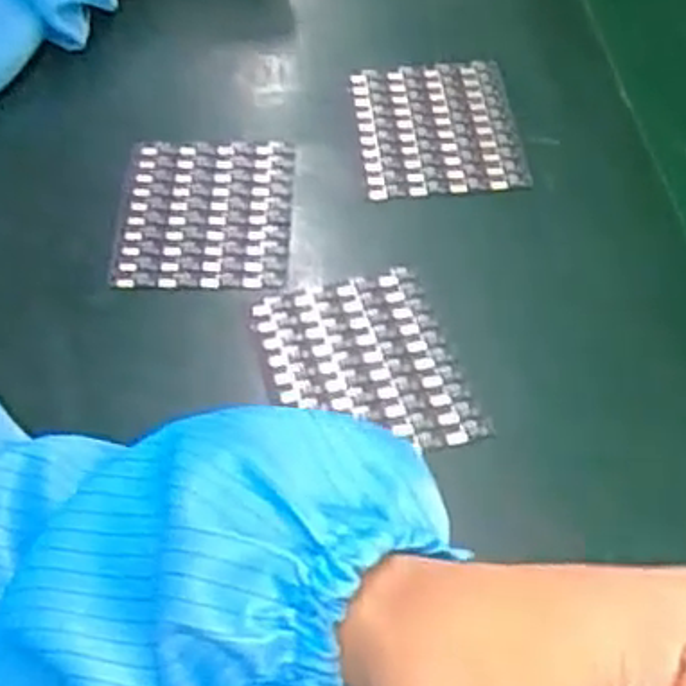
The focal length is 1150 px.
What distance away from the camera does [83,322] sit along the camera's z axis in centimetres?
52.2

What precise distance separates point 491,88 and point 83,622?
0.409 meters

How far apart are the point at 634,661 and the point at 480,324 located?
1.028 feet

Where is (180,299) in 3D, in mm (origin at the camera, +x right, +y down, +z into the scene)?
(-75, -20, 533)

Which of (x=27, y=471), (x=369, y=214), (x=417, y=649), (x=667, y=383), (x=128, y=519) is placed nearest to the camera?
(x=417, y=649)

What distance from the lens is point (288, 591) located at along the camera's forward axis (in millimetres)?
267

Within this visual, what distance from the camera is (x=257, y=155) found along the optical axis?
589 millimetres

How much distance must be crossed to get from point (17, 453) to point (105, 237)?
227mm

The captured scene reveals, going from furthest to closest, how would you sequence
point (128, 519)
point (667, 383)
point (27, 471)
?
point (667, 383)
point (27, 471)
point (128, 519)

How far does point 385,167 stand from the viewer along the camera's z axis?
58.3cm

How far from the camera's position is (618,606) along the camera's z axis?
0.237 m

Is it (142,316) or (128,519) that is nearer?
(128,519)

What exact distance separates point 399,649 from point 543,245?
1.104 feet

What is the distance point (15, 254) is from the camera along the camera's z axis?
21.64 inches

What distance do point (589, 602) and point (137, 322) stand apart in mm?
323

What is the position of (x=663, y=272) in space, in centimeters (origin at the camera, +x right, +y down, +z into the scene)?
(14.7, -3.3, 53.5)

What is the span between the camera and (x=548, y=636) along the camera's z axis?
0.770ft

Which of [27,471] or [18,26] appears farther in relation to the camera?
[18,26]

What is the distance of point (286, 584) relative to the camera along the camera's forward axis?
268 mm

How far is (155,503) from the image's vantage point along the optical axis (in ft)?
0.999

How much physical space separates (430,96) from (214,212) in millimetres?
138

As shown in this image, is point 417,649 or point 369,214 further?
point 369,214

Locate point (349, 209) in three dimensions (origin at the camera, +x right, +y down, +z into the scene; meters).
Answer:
(0.003, -0.067, 0.574)
